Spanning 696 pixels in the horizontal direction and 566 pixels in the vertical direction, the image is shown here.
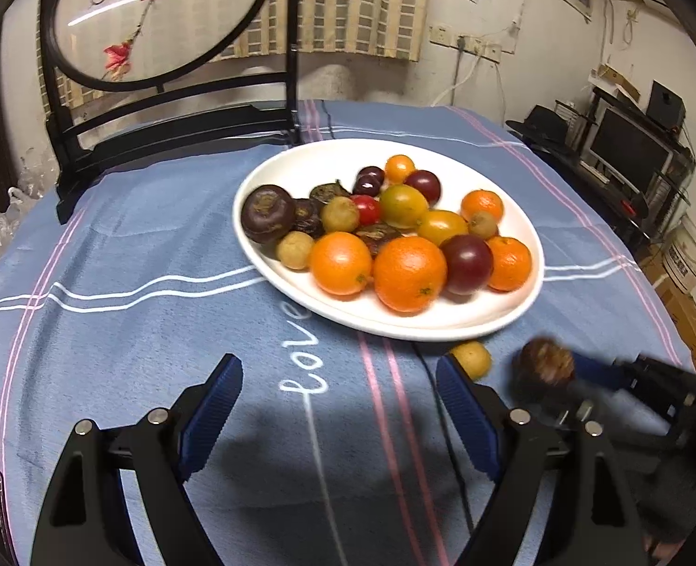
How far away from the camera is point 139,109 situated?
0.240m

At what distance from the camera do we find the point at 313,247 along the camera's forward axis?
0.546 feet

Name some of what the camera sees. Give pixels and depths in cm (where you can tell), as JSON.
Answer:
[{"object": "blue striped tablecloth", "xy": [132, 256], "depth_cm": 19.9}, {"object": "monitor", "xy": [631, 149]}, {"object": "thin black cable", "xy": [434, 388]}, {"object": "black stand", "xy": [155, 32]}, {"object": "white plate", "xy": [388, 326], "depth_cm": 13.7}]

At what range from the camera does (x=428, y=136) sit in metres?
0.424

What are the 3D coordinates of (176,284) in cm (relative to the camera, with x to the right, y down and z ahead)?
(-12.4, 0.1, 18.2)

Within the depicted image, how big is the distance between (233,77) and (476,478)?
1.427ft

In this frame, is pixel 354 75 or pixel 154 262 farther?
pixel 354 75

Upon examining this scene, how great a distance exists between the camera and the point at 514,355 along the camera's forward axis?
6.66 inches

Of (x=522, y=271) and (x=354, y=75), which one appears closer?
(x=522, y=271)

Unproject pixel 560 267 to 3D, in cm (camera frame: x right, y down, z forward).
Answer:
(22.0, -1.6, 23.7)

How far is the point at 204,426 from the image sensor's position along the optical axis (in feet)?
0.240

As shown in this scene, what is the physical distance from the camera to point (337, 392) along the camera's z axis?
0.485 ft

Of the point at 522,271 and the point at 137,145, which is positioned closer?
the point at 522,271

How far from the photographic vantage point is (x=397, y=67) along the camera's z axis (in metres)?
0.828

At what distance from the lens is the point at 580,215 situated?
30.0 centimetres

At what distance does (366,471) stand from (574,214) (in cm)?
40.6

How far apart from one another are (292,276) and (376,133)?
33.1 centimetres

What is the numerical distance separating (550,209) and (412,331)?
1.044 ft
